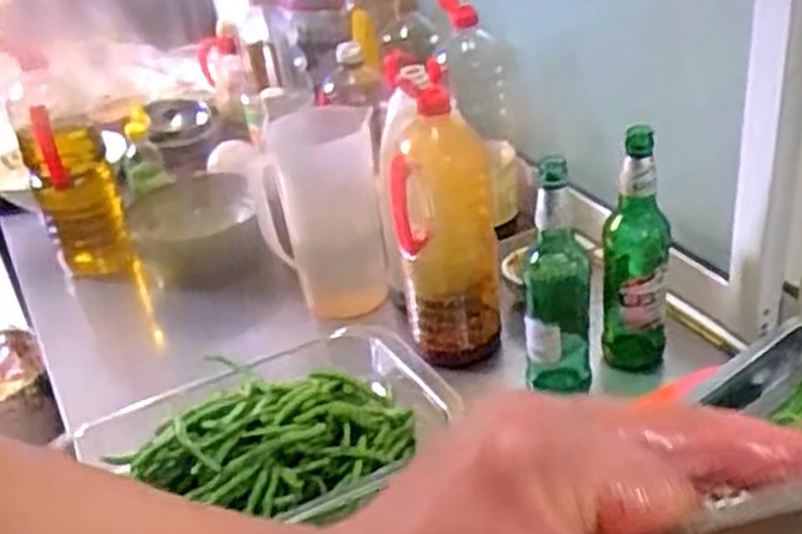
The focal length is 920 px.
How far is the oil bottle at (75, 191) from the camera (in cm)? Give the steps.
Edges: (41, 104), (94, 278)
Real size: about 24.1 cm
Size in the image = sqrt((94 - 41)^2 + (278 - 104)^2) = 182 px
Depth = focal length * real size / size in the image = 920 * 24.1 / 182 = 121.8 cm
